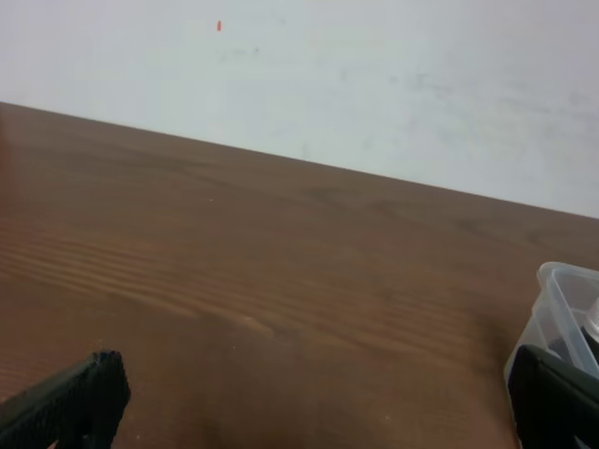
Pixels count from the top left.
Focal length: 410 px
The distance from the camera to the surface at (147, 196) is 475 millimetres.
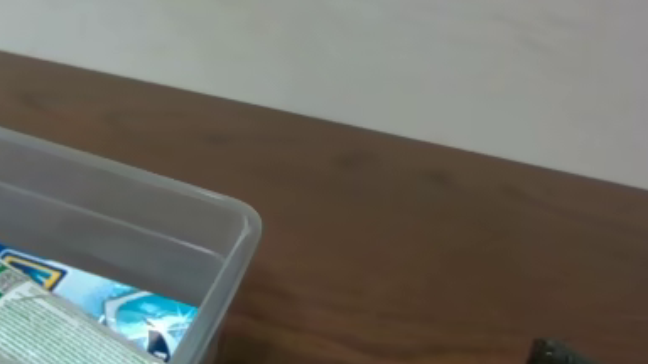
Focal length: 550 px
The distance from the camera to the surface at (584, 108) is 595 millimetres.
